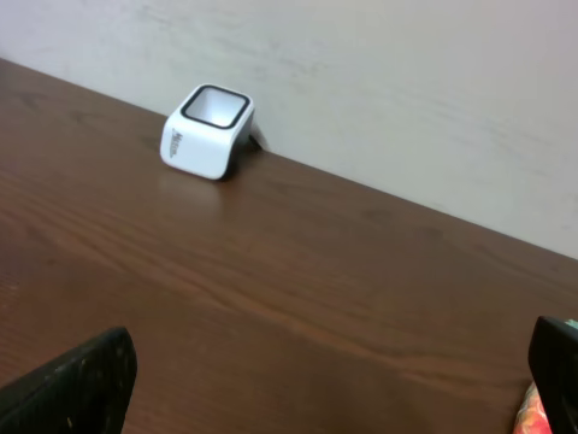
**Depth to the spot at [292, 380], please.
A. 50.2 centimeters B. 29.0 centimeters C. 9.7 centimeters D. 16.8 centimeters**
B.

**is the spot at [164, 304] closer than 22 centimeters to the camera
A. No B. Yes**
A.

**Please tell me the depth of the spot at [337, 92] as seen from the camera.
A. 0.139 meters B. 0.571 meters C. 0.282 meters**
B.

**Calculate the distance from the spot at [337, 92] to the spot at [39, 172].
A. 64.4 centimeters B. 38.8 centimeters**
B.

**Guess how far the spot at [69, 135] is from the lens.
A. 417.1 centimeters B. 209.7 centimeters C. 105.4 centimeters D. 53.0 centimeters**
D.

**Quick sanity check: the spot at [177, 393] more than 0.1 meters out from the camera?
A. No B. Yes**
B.

